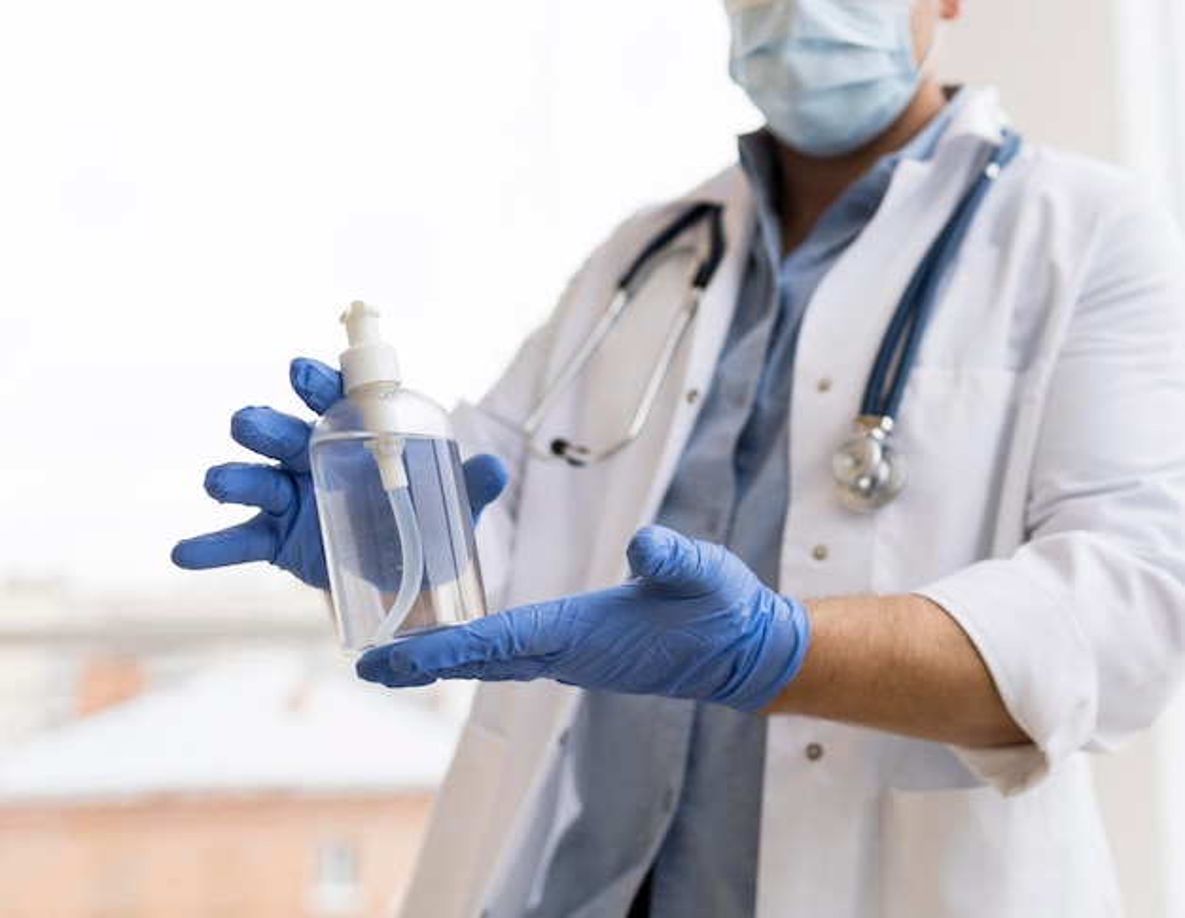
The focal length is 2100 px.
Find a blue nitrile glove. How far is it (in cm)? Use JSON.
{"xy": [627, 633], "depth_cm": 101.2}
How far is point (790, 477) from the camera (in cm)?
126.8
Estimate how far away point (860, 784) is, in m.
1.188
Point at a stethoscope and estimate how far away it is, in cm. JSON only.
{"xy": [886, 379], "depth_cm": 126.2}
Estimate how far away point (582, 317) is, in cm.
147.4
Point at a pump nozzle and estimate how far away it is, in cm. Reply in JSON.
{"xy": [373, 387], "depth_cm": 103.1}
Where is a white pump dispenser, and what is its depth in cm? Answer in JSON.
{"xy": [411, 494], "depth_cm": 103.2}
